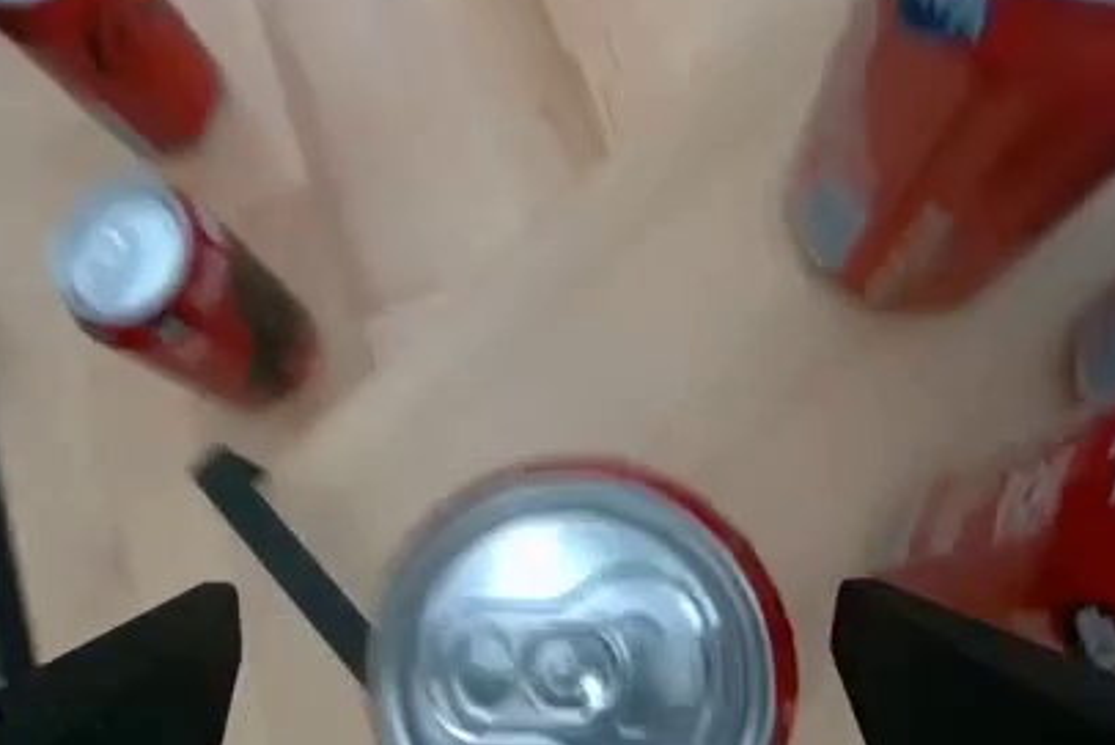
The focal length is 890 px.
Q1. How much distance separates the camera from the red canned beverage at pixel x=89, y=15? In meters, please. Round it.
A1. 0.36

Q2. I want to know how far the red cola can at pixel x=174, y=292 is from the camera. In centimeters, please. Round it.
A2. 31

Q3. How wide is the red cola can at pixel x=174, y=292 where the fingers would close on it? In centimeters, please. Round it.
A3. 6

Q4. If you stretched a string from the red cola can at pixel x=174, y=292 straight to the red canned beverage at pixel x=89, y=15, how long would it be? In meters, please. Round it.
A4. 0.14

